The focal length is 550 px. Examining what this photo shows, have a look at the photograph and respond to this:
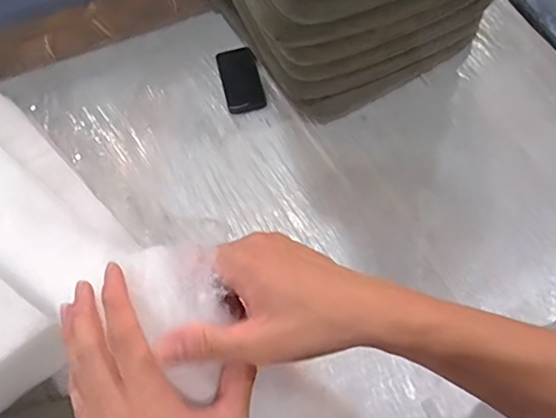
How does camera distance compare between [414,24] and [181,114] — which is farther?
[181,114]

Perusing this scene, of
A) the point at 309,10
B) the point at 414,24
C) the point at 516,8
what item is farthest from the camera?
the point at 516,8

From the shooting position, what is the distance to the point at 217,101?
1.145 metres

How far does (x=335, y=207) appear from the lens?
102.3 cm

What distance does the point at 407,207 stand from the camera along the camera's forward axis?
39.36 inches

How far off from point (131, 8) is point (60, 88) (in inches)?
40.68

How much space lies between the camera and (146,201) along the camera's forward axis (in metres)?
1.037

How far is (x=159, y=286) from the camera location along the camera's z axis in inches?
14.09

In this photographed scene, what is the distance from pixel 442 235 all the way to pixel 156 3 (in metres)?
1.547

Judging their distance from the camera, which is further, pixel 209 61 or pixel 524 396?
pixel 209 61

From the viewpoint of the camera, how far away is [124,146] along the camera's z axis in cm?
110.4

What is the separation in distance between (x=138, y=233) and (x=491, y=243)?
2.076 ft

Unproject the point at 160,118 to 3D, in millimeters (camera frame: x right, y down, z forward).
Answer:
(-243, -186, 1132)

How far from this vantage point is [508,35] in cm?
115.5

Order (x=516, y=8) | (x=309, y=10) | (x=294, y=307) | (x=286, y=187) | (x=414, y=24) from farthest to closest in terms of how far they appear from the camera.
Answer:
(x=516, y=8) > (x=286, y=187) > (x=414, y=24) > (x=309, y=10) > (x=294, y=307)

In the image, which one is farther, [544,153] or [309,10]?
[544,153]

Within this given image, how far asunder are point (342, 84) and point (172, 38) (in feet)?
1.398

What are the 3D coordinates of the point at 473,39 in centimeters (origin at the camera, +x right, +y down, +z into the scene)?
(42.5, -36.9, 116.4)

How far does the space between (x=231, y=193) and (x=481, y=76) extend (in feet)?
1.867

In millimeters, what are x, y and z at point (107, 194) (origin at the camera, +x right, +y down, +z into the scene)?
(-323, -29, 1047)

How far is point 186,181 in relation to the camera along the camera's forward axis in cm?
105.7

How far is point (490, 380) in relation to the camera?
0.364 m

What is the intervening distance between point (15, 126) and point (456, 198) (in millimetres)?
817
